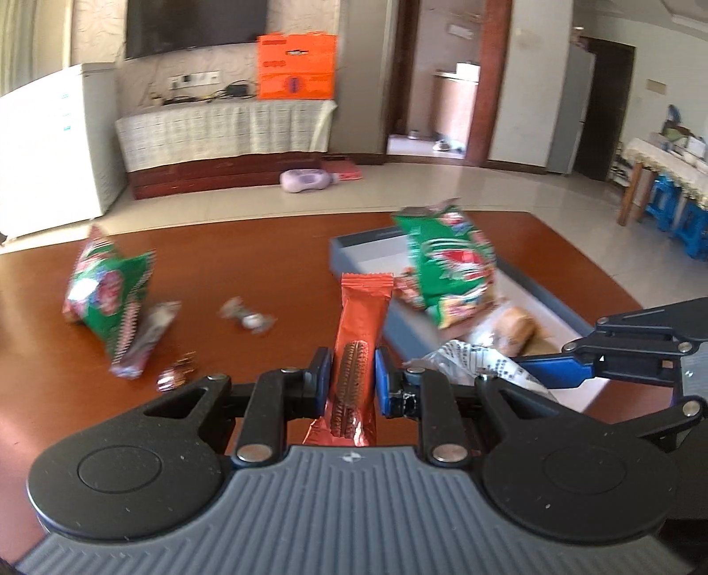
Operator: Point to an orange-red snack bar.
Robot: x=359, y=336
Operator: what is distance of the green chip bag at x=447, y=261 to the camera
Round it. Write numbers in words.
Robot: twenty-nine centimetres
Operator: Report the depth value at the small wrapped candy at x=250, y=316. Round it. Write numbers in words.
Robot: thirty-one centimetres
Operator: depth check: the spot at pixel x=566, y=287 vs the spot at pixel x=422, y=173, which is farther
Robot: the spot at pixel x=422, y=173
